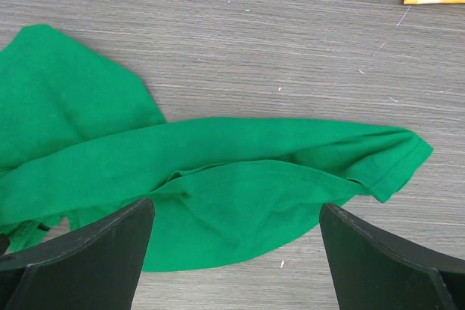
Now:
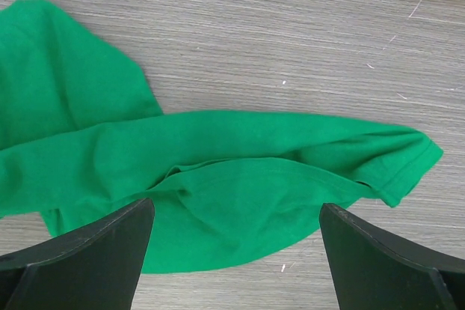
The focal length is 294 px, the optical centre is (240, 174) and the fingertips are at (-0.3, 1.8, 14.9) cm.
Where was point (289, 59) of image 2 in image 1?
[284, 67]
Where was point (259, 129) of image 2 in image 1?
[255, 134]
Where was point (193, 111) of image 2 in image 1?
[192, 119]
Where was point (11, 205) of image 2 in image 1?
[27, 211]
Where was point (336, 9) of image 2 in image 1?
[327, 19]
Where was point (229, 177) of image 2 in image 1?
[227, 179]
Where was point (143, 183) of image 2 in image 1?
[146, 187]
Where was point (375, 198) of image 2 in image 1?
[368, 196]
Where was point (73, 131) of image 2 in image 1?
[81, 142]
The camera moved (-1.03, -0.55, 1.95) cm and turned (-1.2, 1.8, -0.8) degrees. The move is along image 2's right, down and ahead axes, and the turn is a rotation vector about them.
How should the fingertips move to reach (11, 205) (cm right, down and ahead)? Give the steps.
Same point in image 1: (27, 211)
Lens distortion: small
With the camera's turn undone = (27, 211) rotated by (1.2, -1.8, 0.8) degrees = (13, 202)
Disparity in y = 202 - 205 = -3 px, too small to triangulate
Depth ≈ 23.7 cm
Right of the camera ≈ -18.7 cm
Down from the camera ≈ 2.5 cm
Offset = (right, down, depth) - fingertips = (-18.7, 2.5, 23.7) - (-0.3, 1.8, 14.9) = (-18.4, 0.7, 8.8) cm
Would closing now pinch that exact spot? no
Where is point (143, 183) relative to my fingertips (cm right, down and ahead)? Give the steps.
Same point in image 1: (146, 187)
Lens distortion: small
With the camera's turn undone = (146, 187) rotated by (1.2, -1.8, 0.8) degrees = (136, 180)
Disparity in x = 136 - 143 = -7 px, too small to triangulate
Depth ≈ 25.9 cm
Right of the camera = (x - centre x) * depth / focal length = (143 - 240) * 25.9 / 294 = -8.5 cm
Down from the camera = (y - centre y) * depth / focal length = (183 - 174) * 25.9 / 294 = 0.8 cm
Offset = (right, down, depth) - fingertips = (-8.5, 0.8, 25.9) - (-0.3, 1.8, 14.9) = (-8.2, -1.0, 11.0) cm
Would closing now pinch that exact spot? no
